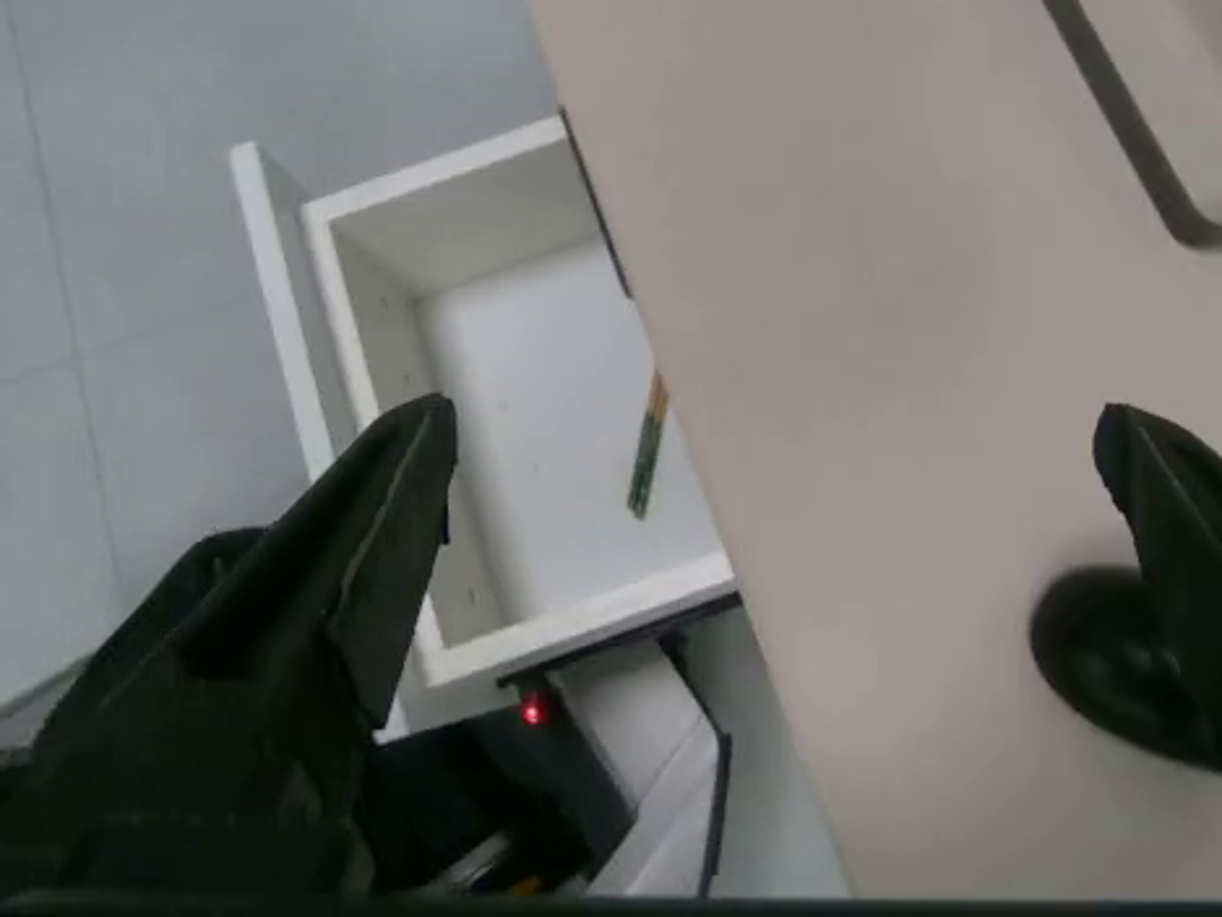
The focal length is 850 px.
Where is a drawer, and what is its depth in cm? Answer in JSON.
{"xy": [441, 282], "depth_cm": 67.2}
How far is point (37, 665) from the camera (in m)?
1.04
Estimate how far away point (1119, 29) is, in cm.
25.3
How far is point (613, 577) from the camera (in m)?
0.64
